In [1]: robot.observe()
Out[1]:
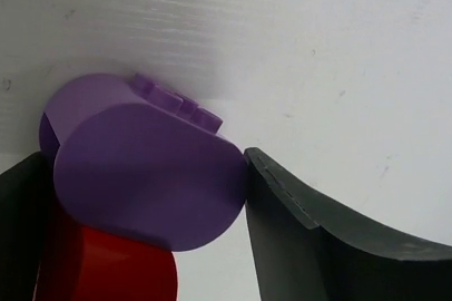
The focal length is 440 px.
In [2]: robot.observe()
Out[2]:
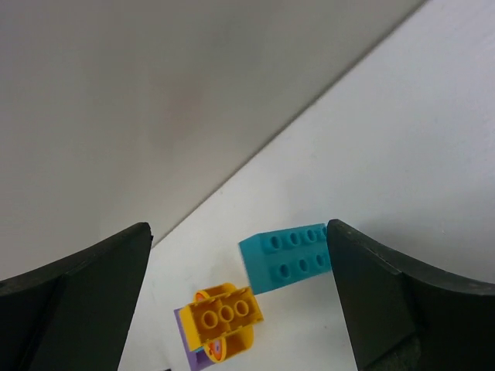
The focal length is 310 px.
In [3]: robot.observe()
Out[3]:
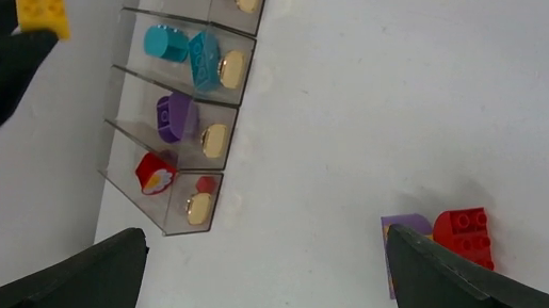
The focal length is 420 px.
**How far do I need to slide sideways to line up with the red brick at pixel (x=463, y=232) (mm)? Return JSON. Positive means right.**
{"right_mm": 129}

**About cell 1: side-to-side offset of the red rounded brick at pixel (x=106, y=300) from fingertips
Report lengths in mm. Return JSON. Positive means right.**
{"right_mm": -9}

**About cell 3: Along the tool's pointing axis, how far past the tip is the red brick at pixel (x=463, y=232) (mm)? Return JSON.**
{"answer_mm": 72}

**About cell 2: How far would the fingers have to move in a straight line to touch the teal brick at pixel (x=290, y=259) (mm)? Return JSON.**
{"answer_mm": 44}

